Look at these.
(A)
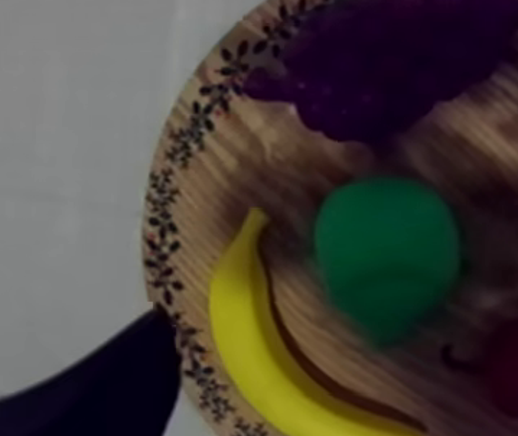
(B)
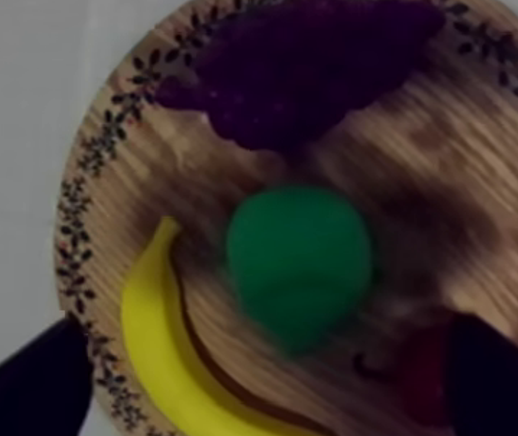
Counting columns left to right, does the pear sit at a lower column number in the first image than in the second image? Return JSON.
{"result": "no"}
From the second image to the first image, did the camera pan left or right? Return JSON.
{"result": "left"}
